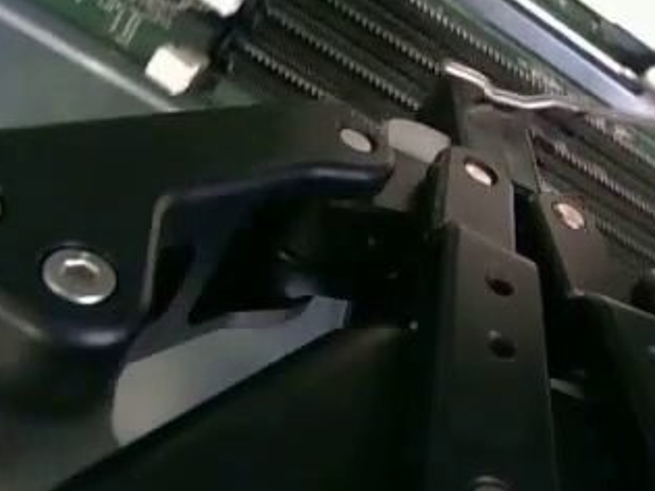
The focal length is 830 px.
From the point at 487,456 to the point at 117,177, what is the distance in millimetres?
46

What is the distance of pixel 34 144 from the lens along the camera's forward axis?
3.39 inches

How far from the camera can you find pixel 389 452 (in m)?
0.07

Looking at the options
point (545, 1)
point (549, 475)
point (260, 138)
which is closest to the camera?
point (549, 475)

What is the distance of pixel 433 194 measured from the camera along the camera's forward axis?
0.11 meters

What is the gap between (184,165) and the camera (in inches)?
3.65

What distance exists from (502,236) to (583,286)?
1.2 centimetres

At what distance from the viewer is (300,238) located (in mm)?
108

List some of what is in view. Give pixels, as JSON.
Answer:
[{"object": "thin wire socket lever", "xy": [525, 102]}]

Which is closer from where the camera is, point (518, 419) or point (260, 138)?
point (518, 419)

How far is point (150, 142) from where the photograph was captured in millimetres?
94

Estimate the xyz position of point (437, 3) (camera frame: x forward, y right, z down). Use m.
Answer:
(0.165, 0.023, -0.050)

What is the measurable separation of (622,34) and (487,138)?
0.164ft

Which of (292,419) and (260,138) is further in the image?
(260,138)

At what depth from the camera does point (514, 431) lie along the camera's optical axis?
2.87 inches

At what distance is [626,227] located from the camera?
0.20 meters

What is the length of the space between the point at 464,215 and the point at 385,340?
0.03 m

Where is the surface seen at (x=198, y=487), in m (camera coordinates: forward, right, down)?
(0.065, -0.009, 0.018)
